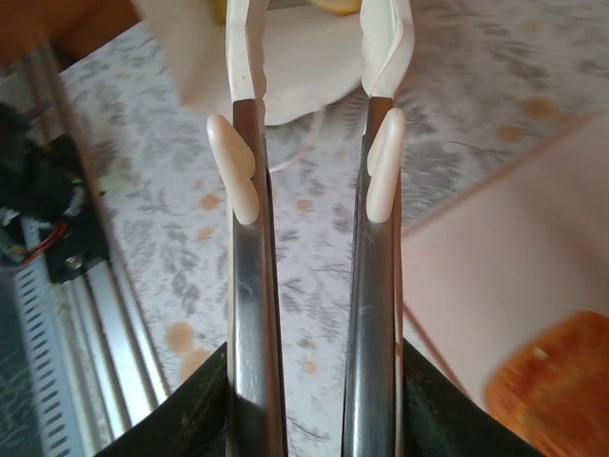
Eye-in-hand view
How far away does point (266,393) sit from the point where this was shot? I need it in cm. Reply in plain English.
In camera coordinates, point (266,393) has a depth of 7.3 centimetres.
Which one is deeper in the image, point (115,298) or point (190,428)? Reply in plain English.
Of point (190,428) and point (115,298), the one farther from the camera is point (115,298).
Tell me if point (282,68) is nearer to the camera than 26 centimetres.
No.
